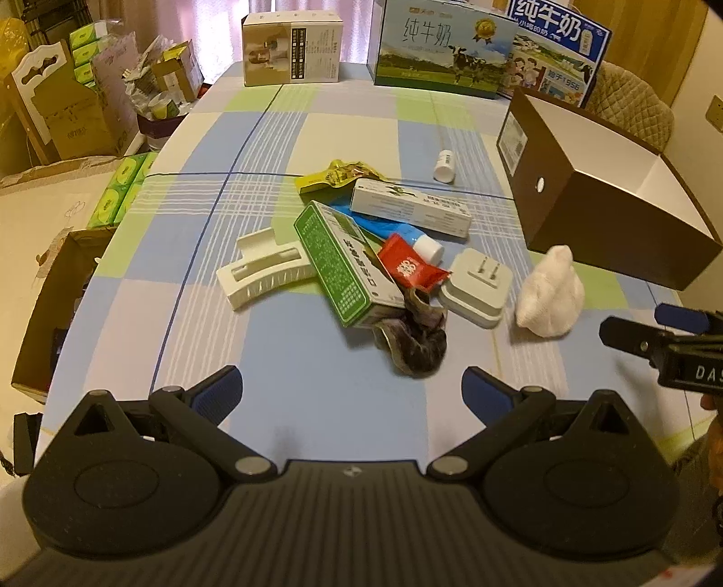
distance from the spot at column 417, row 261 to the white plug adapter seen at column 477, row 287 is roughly 2.3 inches
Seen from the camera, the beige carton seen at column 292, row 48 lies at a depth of 19.4 inches.
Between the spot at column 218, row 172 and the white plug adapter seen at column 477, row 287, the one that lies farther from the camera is the spot at column 218, row 172.
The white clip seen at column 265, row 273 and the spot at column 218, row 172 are 8.1 inches apart.
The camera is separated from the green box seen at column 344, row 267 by 9.9 inches.
